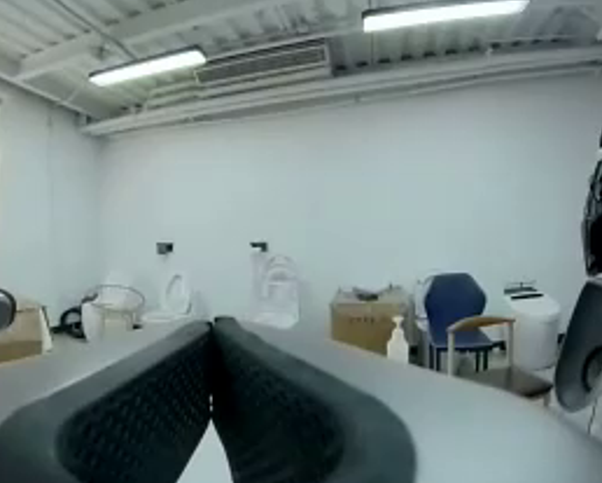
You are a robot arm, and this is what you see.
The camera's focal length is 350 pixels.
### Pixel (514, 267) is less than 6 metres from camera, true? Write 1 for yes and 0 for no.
1

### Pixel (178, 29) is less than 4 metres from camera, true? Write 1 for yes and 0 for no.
1

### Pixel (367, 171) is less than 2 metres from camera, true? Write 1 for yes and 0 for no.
0

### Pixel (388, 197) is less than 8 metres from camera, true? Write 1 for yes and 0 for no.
1

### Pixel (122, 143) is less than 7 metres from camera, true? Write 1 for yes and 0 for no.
1

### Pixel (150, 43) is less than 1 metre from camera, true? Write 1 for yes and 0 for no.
0

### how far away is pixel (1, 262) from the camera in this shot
2.84 metres

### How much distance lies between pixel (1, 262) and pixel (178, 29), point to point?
2.94 metres

